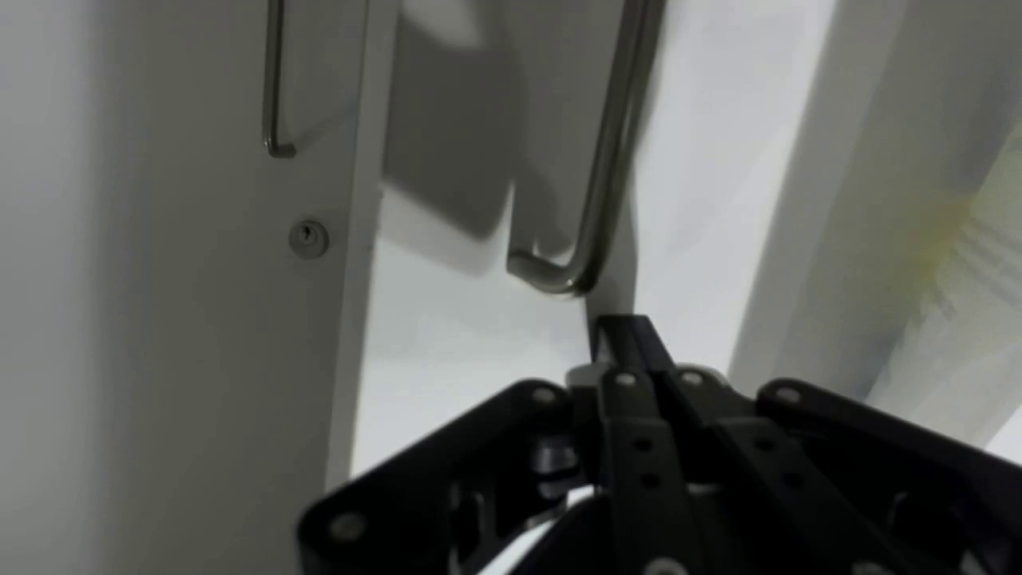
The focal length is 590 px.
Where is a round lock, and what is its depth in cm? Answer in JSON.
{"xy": [308, 240], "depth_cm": 36.5}
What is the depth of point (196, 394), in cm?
39.9
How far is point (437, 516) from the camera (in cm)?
8.9
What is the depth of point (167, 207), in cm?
36.2
